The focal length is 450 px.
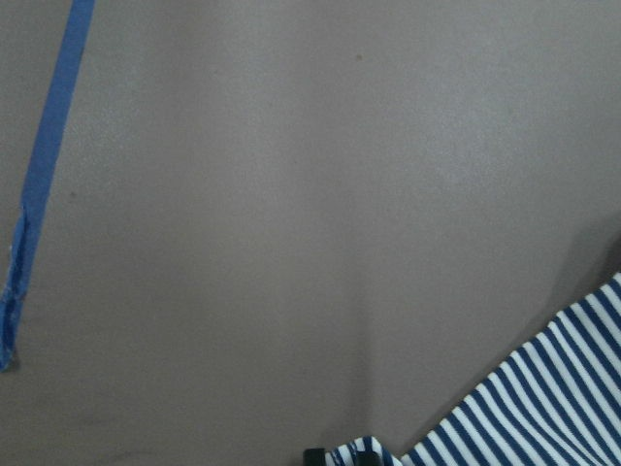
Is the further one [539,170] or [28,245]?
[539,170]

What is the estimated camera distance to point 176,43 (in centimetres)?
19.4

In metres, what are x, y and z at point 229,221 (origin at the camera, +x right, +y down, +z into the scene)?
(-0.032, -0.005, 0.176)

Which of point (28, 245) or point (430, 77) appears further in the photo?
point (430, 77)

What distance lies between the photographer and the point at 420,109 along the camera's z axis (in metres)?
0.196

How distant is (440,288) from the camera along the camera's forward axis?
0.177 metres

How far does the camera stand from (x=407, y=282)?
17.6 cm

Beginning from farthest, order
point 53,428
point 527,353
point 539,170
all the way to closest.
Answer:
1. point 539,170
2. point 527,353
3. point 53,428

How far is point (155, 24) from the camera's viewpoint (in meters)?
0.195

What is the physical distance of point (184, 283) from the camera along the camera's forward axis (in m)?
0.168

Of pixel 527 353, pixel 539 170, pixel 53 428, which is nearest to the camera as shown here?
pixel 53 428

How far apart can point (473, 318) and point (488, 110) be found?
92mm

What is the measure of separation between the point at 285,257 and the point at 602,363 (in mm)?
131

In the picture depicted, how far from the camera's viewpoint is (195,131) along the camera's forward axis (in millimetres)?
184

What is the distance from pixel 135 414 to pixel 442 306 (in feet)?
0.389

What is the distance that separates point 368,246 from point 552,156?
0.093 metres

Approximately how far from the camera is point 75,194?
173mm

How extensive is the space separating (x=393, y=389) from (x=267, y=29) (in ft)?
0.523

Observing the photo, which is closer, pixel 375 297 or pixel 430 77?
pixel 375 297

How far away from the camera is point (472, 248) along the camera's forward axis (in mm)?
182

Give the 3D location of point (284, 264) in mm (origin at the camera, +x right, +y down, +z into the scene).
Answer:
(-10, 11, 174)

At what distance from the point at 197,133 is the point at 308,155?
0.046 meters

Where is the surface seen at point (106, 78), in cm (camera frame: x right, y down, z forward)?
(-8.5, -6.5, 18.6)
